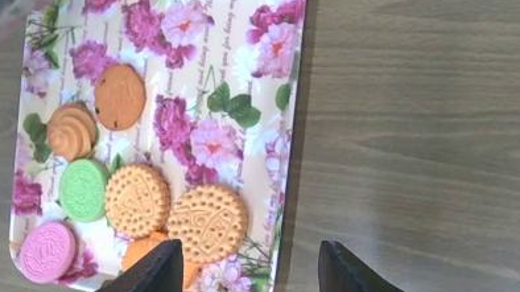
Question: If this photo were mirrored side-to-side, on which side of centre would the pink cookie be: left or right?
Answer: right

Question: Would nudging the pink cookie a little to the left in the camera's view make the gap between the pink cookie and the gripper smaller or larger?
Answer: larger

